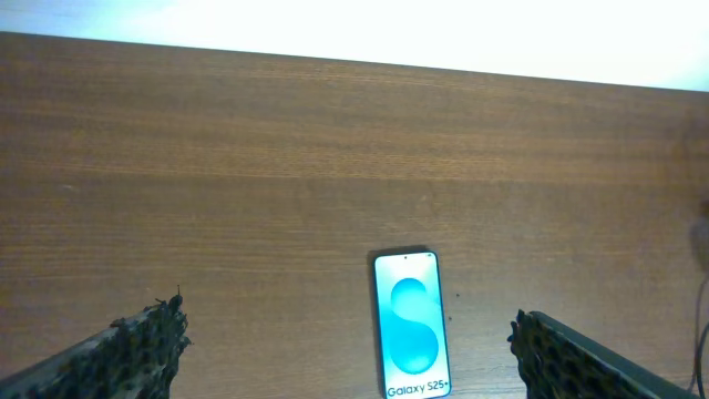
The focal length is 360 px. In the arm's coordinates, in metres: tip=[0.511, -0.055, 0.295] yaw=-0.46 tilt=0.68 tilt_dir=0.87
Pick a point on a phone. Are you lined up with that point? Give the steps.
Phone: pixel (407, 282)
Spot straight below the gripper: (299, 286)
Error right in the picture ≈ 0.119 m
Error up in the picture ≈ 0.005 m
Picture right, in the arm's axes = (cos(yaw), sin(yaw)) = (cos(-0.46), sin(-0.46)) = (0.896, -0.444)
Picture up, in the arm's axes = (-sin(yaw), cos(yaw)) = (0.444, 0.896)
Move = error right × picture right + error up × picture up = 0.119 × (0.896, -0.444) + 0.005 × (0.444, 0.896) = (0.109, -0.048) m
Target = tip + move = (0.511, -0.055) + (0.109, -0.048) = (0.620, -0.103) m
Length of the move = √(0.109² + (-0.048)²) = 0.119 m
Lined up (within 0.02 m)? 0.119 ≥ 0.02, so no
